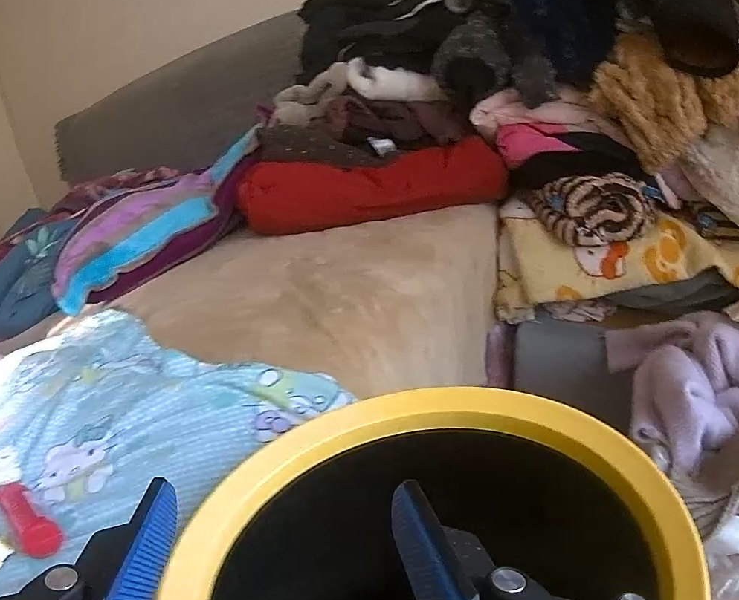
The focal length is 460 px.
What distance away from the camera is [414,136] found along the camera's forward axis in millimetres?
899

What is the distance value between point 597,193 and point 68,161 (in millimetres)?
2346

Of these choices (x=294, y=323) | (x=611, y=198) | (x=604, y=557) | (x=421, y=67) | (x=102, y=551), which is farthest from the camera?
(x=421, y=67)

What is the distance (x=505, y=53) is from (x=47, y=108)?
266.5 centimetres

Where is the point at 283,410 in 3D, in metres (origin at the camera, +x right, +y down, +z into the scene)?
(-0.070, 0.090, 0.360)

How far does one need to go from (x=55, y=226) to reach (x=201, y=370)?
0.783 meters

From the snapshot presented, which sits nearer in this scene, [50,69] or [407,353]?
[407,353]

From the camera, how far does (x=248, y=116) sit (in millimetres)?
1505

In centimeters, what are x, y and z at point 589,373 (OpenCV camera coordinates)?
(37.6, 10.7, 70.3)

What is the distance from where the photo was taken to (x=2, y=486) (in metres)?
0.288

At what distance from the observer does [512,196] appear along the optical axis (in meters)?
0.876

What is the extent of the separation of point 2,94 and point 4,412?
3.105m

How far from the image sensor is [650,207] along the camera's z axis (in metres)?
0.653

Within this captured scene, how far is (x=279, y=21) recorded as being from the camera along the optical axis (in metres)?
1.433

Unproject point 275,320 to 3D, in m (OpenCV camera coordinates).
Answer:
(-0.107, 0.023, 0.515)

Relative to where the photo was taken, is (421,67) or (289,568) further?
(421,67)

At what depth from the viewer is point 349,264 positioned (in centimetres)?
64.0

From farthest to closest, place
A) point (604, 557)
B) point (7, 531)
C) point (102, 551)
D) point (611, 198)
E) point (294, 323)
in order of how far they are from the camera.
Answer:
1. point (611, 198)
2. point (294, 323)
3. point (7, 531)
4. point (604, 557)
5. point (102, 551)

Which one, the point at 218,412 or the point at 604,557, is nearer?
the point at 604,557

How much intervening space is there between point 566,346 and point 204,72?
5.154 ft

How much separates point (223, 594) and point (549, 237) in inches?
28.35

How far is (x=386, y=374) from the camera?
1.492ft

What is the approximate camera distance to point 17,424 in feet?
1.263
